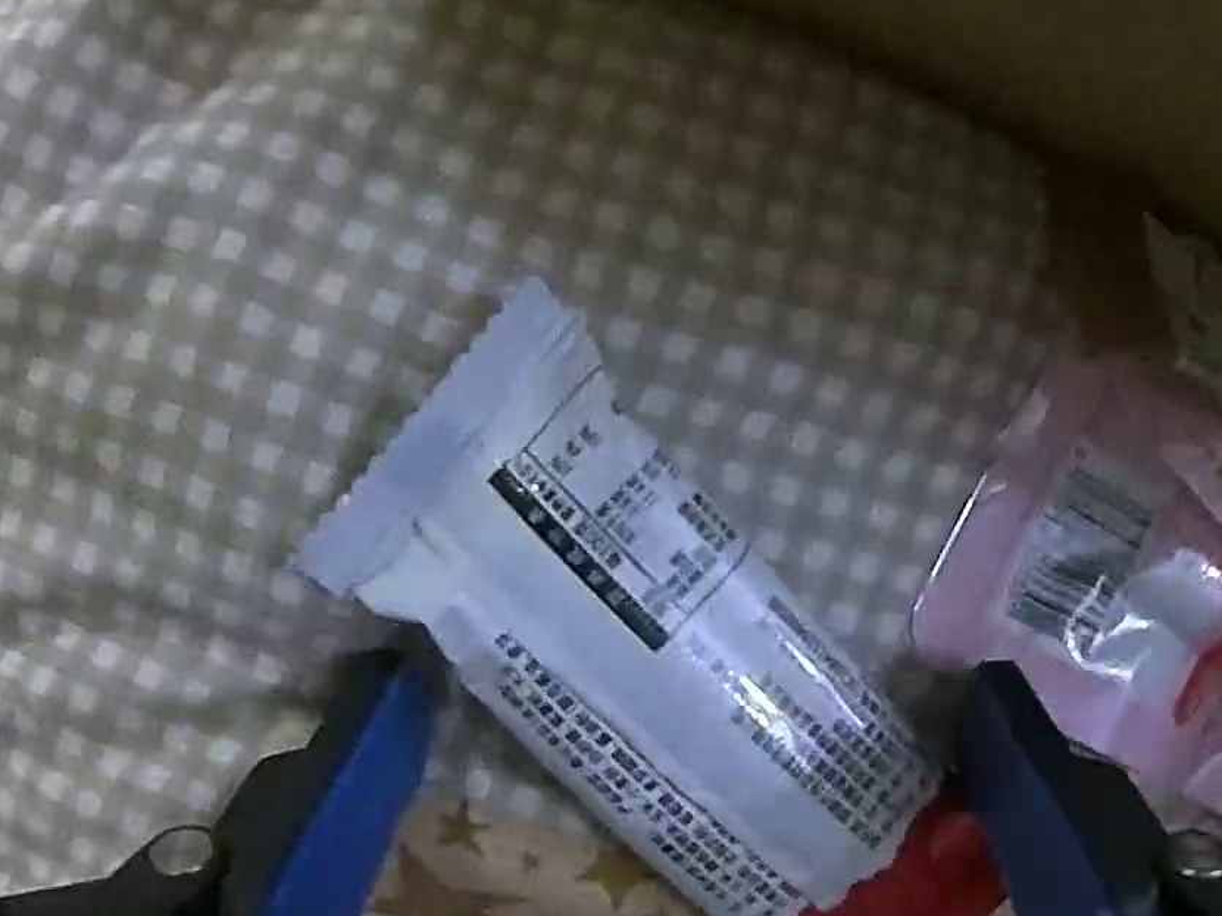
Input: I'm curious, is the white bar wrapper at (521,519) narrower than 6 cm? Reply YES or NO.
Output: YES
Input: Taking the white bar wrapper as the fixed target, in which direction, right or left, must the pink packet travel within the frame?
Output: left
